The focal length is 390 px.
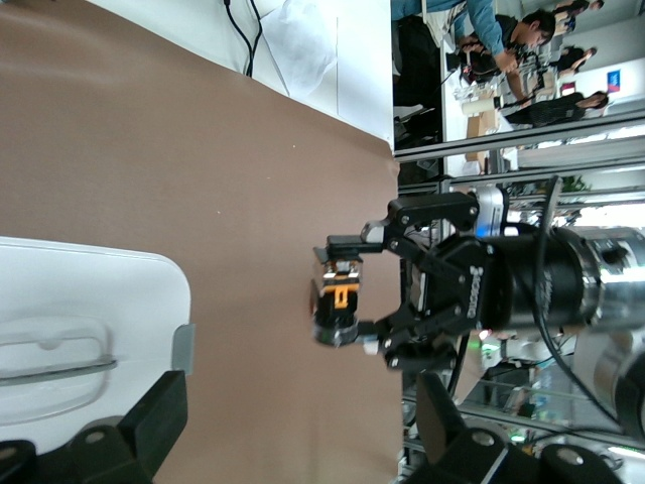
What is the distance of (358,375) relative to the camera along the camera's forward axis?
1.152 meters

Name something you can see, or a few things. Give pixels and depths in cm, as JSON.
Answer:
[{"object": "white box", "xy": [81, 303], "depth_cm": 39.7}]

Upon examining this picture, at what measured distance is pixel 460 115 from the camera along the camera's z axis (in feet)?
7.073

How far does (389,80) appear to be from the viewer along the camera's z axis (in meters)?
1.380

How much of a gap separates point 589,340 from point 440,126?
187.7 cm

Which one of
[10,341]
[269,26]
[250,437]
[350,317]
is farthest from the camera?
[269,26]

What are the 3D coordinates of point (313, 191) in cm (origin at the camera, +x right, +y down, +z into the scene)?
(-3.0, -13.9, 98.4)

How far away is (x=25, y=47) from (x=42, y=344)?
14.84 inches

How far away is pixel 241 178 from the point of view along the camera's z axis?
78.2 cm

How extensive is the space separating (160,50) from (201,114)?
0.116 m

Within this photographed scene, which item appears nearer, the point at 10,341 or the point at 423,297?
the point at 423,297

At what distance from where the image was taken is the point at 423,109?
2275 mm

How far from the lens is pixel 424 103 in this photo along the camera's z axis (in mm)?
2151

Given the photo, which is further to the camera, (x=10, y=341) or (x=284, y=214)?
(x=284, y=214)

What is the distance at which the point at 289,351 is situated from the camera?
2.945 ft

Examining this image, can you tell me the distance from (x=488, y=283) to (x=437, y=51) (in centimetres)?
214.9

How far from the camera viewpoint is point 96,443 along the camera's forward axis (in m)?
0.101

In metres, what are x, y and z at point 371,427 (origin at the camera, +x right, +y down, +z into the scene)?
(0.143, 0.565, 1.217)
